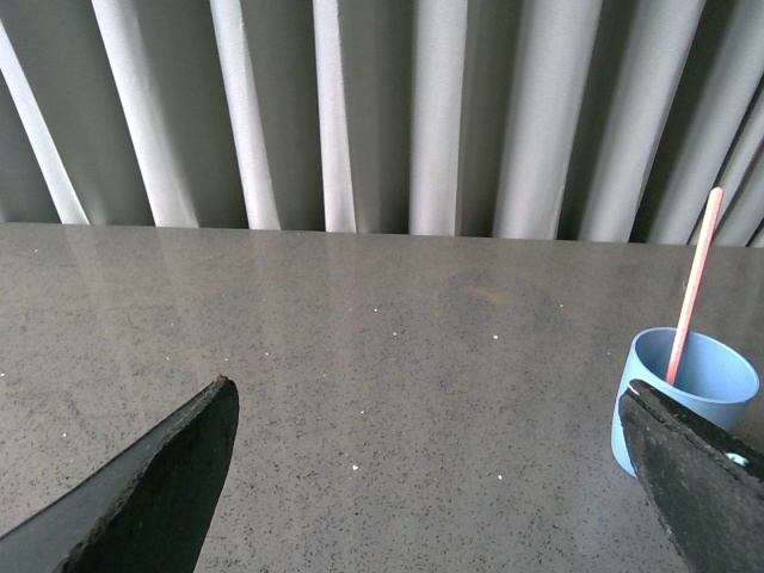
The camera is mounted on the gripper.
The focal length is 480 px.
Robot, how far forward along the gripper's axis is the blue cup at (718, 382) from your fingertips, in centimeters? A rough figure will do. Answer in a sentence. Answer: The along-axis distance from the fingertips to the blue cup at (718, 382) works out to 19 centimetres.
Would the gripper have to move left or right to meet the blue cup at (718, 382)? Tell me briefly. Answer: The blue cup at (718, 382) lies to the gripper's right.
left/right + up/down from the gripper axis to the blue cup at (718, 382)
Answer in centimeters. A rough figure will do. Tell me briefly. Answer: You'd move 24 centimetres right and 16 centimetres down.
